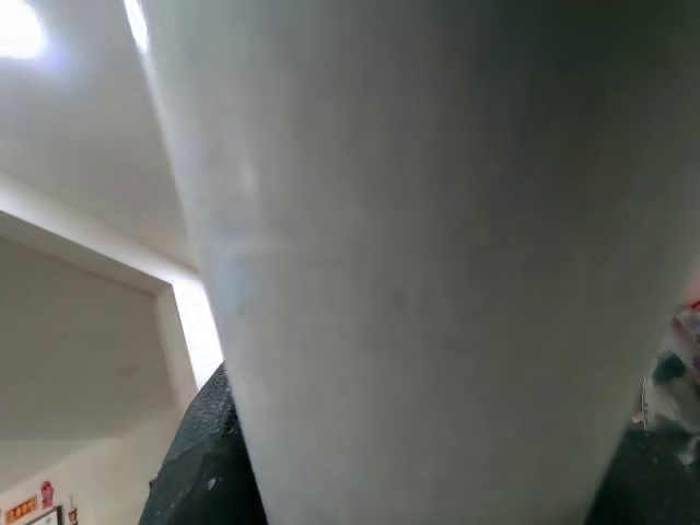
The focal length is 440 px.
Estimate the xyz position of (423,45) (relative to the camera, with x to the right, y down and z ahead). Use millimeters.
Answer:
(7, -20, 41)

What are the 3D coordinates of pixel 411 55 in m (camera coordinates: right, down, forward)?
(0.006, -0.019, 0.042)

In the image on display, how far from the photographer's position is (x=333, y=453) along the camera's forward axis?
0.062 metres

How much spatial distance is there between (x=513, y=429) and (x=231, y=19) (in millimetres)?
56

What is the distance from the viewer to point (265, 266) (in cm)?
5.4

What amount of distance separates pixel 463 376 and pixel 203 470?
1.57 inches

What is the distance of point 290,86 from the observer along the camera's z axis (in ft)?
0.151

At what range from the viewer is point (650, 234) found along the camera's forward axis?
0.155ft

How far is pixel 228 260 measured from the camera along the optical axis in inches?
2.30

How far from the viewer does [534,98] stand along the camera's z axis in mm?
41

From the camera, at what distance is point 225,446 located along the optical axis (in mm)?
66

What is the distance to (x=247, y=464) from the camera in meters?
0.066

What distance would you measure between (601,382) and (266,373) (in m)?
0.044

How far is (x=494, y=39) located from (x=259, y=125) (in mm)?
25

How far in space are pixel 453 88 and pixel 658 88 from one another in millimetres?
19

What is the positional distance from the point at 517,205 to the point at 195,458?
5.6 centimetres

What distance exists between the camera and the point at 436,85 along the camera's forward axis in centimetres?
4.2

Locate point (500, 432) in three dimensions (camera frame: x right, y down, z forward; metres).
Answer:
(0.019, 0.021, 0.055)
